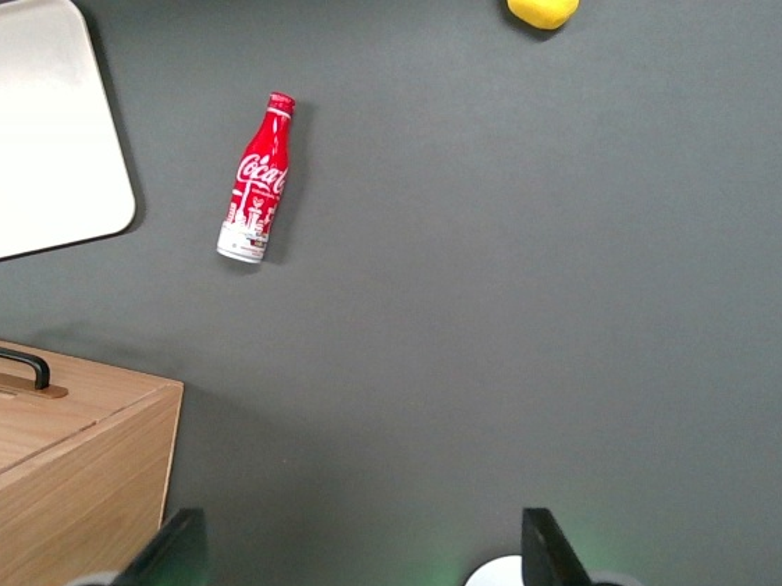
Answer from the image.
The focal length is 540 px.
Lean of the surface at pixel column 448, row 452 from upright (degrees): 90 degrees
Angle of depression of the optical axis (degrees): 85 degrees
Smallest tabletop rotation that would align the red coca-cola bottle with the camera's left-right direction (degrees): 71 degrees
